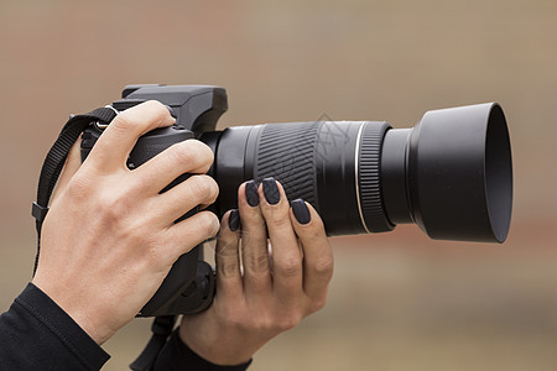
### Between the lens zoom ring at pixel (371, 177) and the camera at pixel (338, 174), what's the distance? A rough figure will do. Tell me briefly.
Best guess: 2 centimeters.

### What distance separates the camera strap at pixel (60, 162) from the camera? A rough figure will do. Tell me briefly.
Depth: 60 centimeters.

### Estimate how far the camera strap at pixel (60, 162) lies from the lens hood at pixel (462, 173) in the physical scene. A rough figure will do. Answer in a sentence.
That's roughly 24 centimeters.

### What's the distance between the spot at (275, 177) and the spot at (235, 315)? A rough figure will do. Answer in a sentence.
It's about 11 centimeters.

### how far away is the lens hood from the camera in this shot
A rough figure will do. Tell me briefly.
60 centimeters.

### Judging from the image, how far is the spot at (470, 202) from the spot at (315, 158)? A rough figure will do. Answer in a sentence.
They're about 11 centimeters apart.

